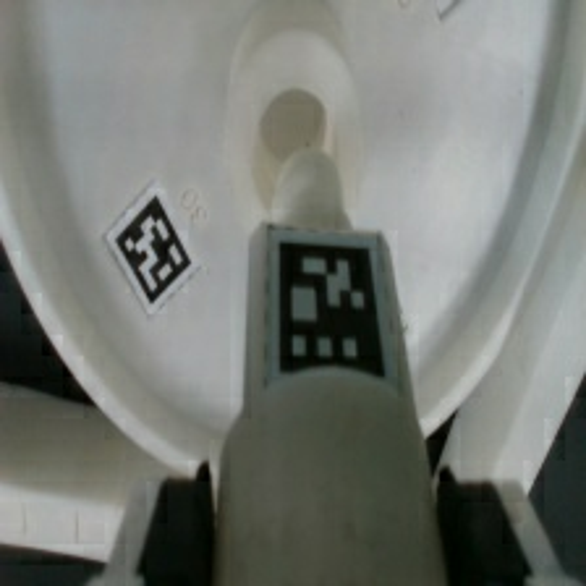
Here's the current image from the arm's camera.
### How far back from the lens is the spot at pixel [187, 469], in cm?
It's about 17.9cm away.

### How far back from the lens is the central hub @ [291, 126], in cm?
Approximately 14.6cm.

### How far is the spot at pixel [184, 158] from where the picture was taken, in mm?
148mm from the camera.

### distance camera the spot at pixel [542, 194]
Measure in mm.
It's about 153mm away.

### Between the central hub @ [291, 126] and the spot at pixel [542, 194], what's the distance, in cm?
Looks like 9.4cm.

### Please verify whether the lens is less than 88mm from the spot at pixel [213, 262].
No.

